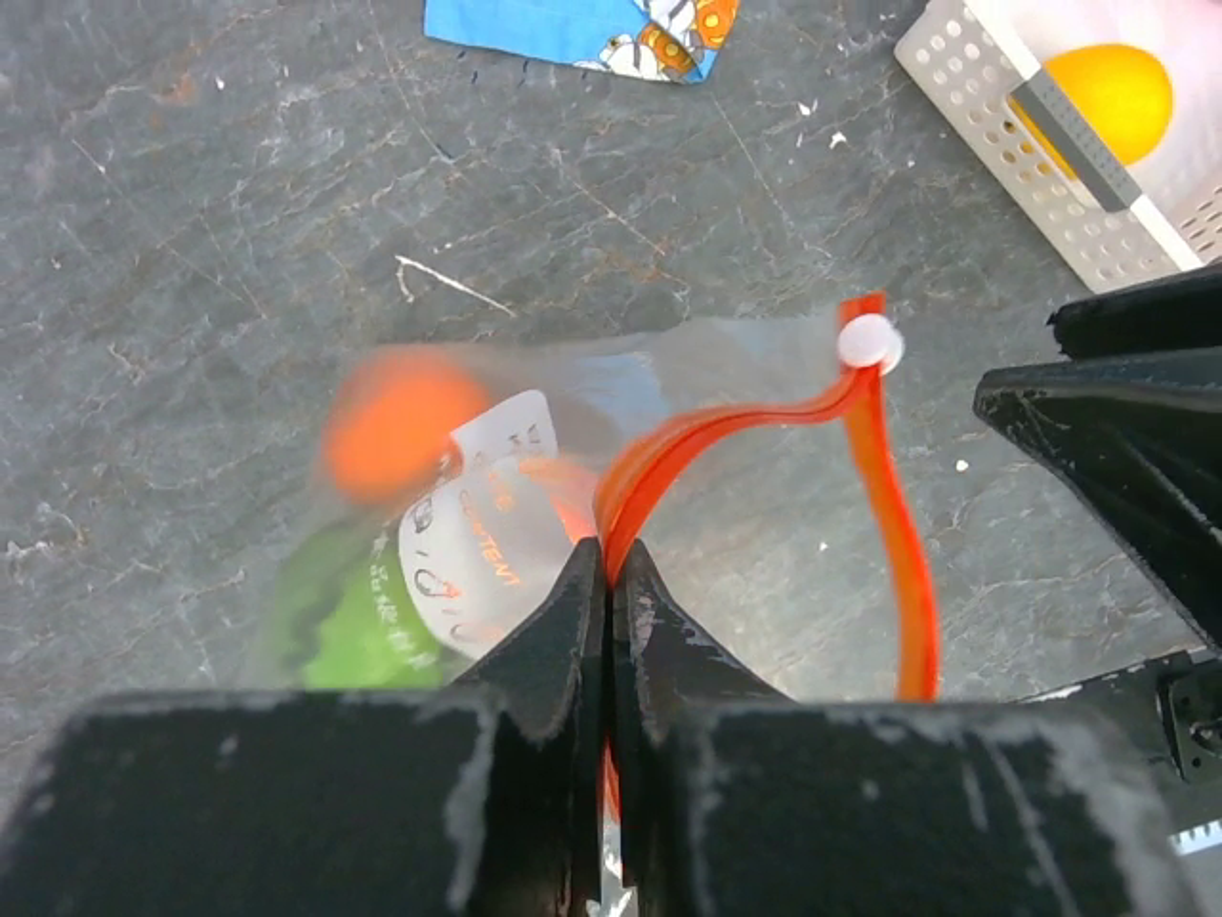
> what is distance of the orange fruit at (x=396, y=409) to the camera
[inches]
Approx. 15.5 inches
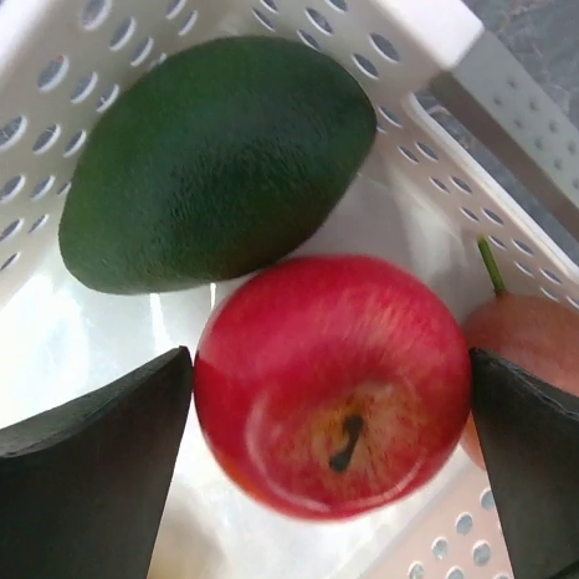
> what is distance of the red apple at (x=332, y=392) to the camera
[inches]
Approx. 4.6 inches
